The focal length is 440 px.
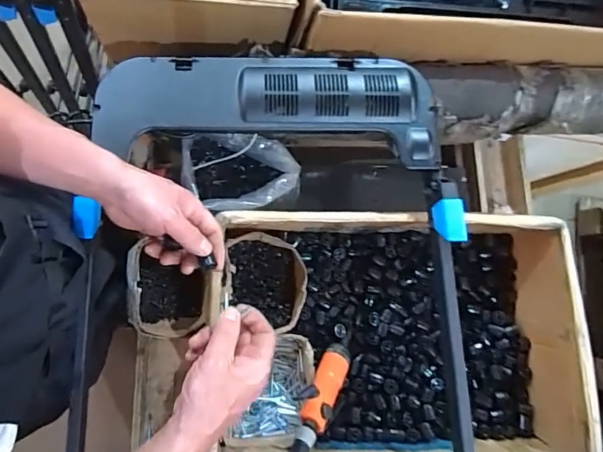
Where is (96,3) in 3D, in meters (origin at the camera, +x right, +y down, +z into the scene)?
(-0.314, -0.341, 0.605)

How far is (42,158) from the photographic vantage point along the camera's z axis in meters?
0.421

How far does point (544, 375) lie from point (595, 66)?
0.490m

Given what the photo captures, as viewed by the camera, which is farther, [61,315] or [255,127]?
[255,127]

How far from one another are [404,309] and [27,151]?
2.082ft

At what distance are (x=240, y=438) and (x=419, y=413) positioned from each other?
0.915 feet

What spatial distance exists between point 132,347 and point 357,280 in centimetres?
78.0

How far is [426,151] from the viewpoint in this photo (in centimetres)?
64.8

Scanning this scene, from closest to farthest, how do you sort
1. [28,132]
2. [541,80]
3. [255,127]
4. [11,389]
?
[11,389]
[28,132]
[255,127]
[541,80]

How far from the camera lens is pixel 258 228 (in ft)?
2.384

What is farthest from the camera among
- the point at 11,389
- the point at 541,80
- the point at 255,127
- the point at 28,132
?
the point at 541,80

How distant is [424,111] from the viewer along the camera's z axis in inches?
25.57

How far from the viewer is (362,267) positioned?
81.3 cm

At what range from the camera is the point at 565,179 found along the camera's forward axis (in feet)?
4.305

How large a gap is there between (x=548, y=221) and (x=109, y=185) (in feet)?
2.014

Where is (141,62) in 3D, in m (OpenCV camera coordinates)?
(-0.230, -0.234, 0.585)

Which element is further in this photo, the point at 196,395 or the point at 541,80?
the point at 541,80

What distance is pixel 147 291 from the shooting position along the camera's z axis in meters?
0.769

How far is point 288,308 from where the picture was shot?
2.512ft

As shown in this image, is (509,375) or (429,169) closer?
(429,169)

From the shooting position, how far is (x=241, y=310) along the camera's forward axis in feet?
1.699

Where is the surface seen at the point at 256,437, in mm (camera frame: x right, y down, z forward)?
(-76, 316, 720)

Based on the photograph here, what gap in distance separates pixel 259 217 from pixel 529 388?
1.690 feet
